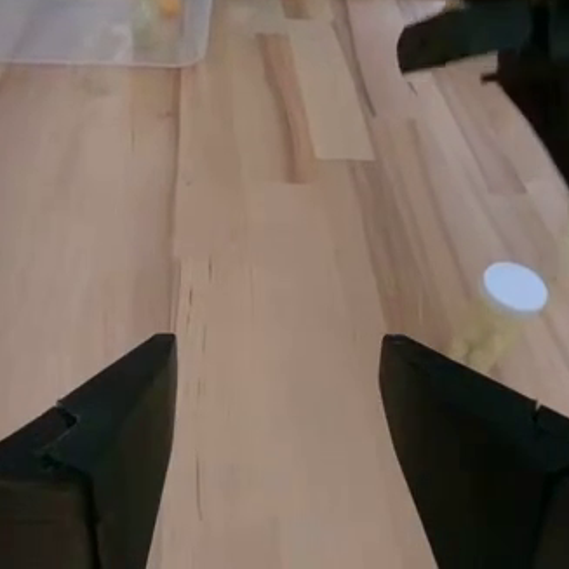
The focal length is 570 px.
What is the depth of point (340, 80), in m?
0.450
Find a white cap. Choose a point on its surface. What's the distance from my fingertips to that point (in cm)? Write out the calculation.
Where the fingertips would meet: pixel (287, 356), depth: about 10.9 cm
White cap: pixel (517, 293), depth: about 23.2 cm
Forward = object depth - fingertip depth = 23.2 - 10.9 = 12.3 cm
Right of the fingertips: about 10.7 cm
Down from the fingertips: about -0.5 cm
Total distance = sqrt(forward^2 + right^2 + down^2) = sqrt(12.3^2 + 10.7^2 + (-0.5)^2) = 16.3 cm
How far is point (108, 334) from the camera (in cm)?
28.0
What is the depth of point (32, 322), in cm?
28.2
